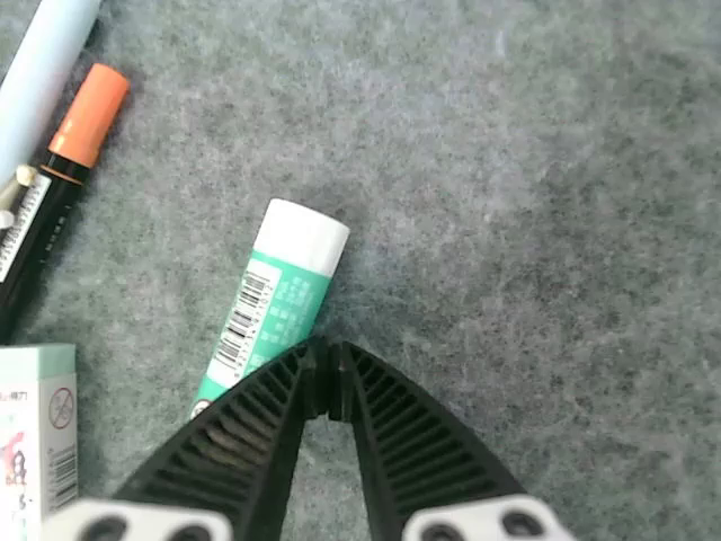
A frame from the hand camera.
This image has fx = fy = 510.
pixel (81,125) distance from viewpoint:
13.1 cm
distance camera to the glue stick near (275,299):
11.9 cm
viewer distance to pixel (332,263):
12.4 cm
pixel (81,125) ↔ the glue stick near (275,299) distance:
6.9 cm
depth of pixel (340,291):
13.2 cm
